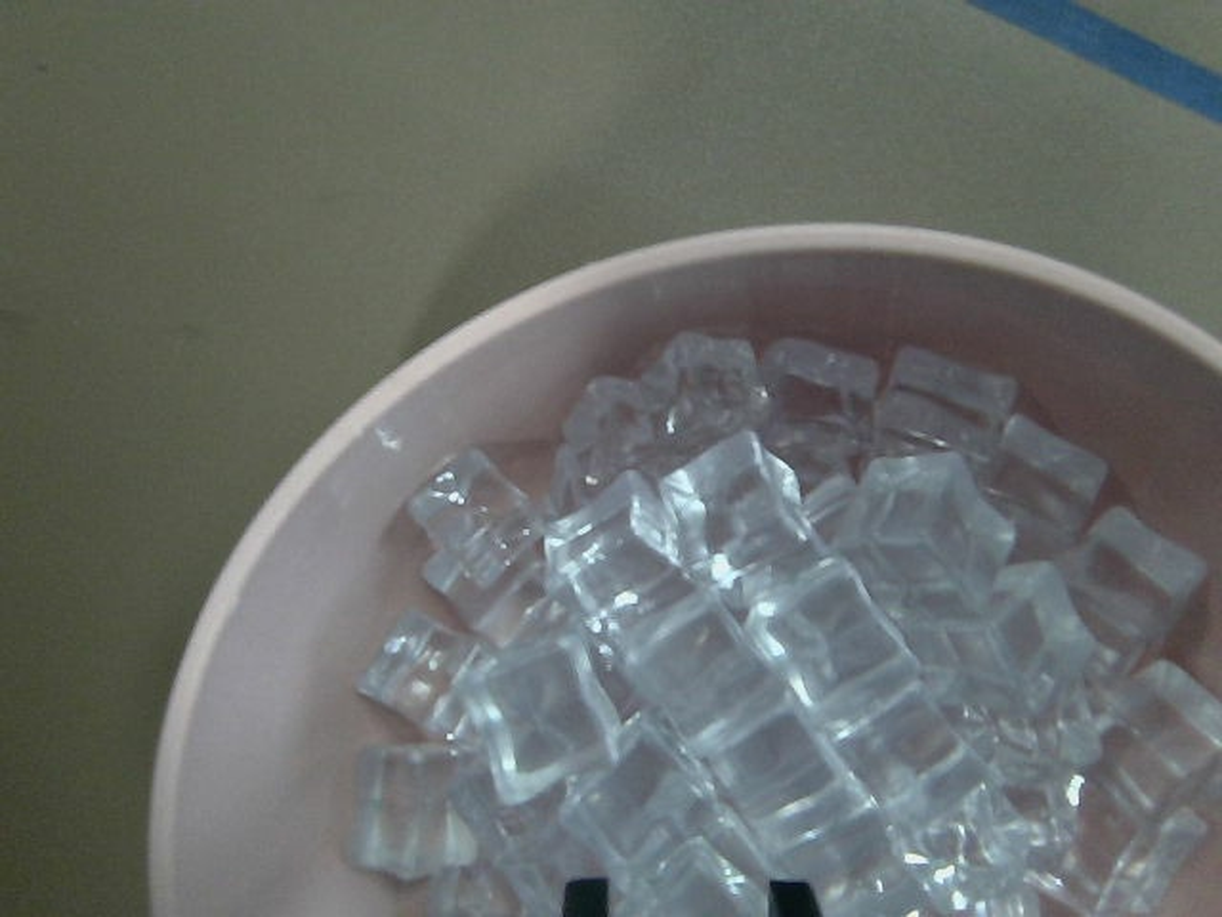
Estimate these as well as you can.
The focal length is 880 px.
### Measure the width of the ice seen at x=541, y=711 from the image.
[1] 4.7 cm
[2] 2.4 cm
2

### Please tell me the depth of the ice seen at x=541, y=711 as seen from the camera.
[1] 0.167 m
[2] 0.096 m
1

